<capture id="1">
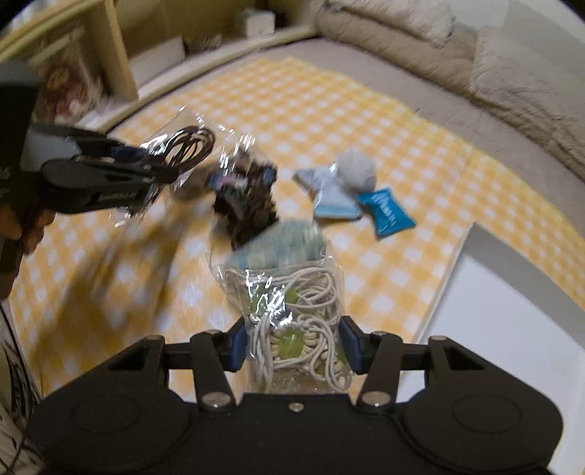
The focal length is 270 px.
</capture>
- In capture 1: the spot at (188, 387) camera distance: 218 mm.
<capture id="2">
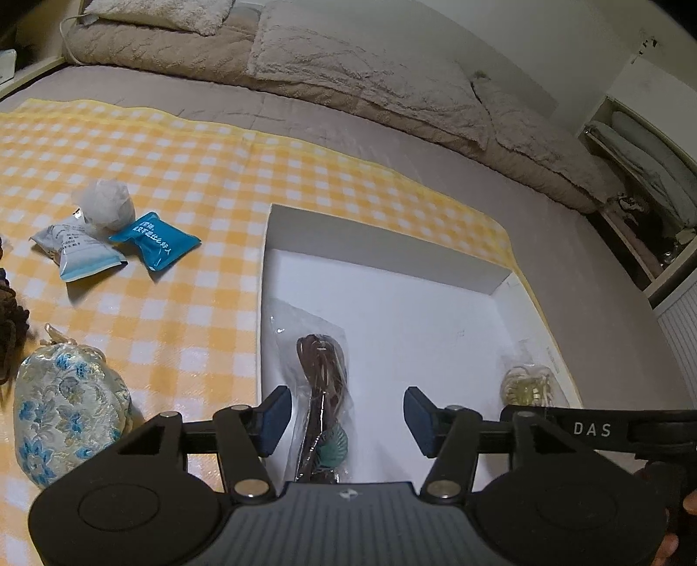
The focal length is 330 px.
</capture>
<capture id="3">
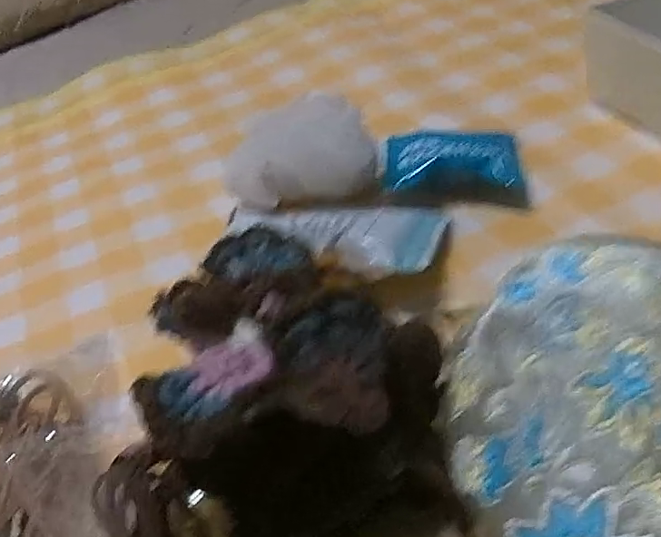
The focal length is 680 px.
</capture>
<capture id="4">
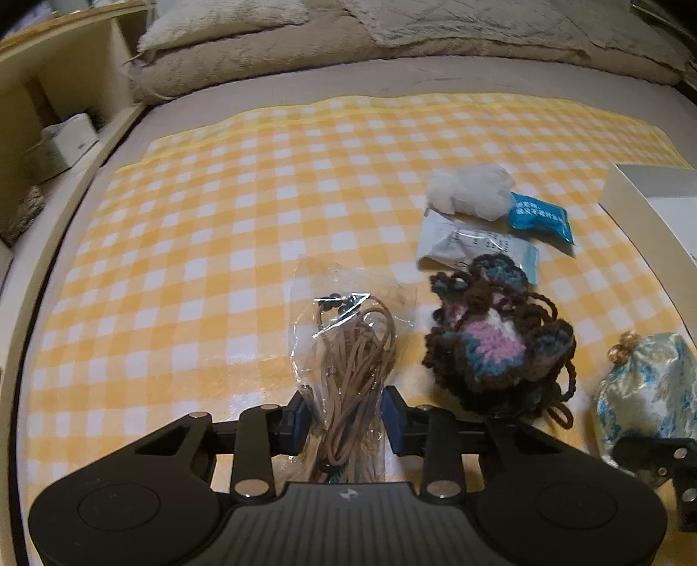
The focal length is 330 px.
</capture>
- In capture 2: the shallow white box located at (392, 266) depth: 350 mm.
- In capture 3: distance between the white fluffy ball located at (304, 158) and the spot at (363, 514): 168 mm.
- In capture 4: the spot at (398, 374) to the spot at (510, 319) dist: 75 mm.
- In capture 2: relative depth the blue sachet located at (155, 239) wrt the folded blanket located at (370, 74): -411 mm.
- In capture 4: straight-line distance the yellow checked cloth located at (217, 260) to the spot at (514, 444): 234 mm.
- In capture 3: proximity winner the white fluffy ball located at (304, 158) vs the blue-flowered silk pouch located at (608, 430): The blue-flowered silk pouch.
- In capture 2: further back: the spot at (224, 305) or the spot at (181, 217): The spot at (181, 217).
